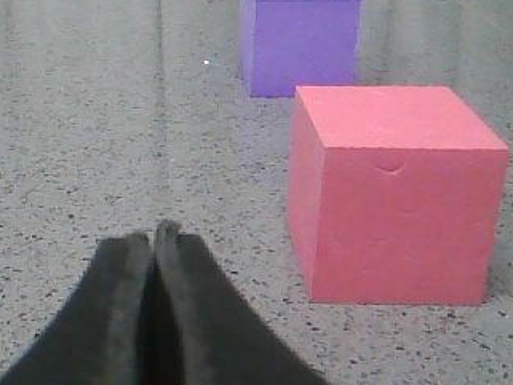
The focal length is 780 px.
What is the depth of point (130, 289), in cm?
10.0
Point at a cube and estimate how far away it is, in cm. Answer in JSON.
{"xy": [398, 170], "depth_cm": 25.5}
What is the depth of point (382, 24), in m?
0.626
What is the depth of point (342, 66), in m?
0.461
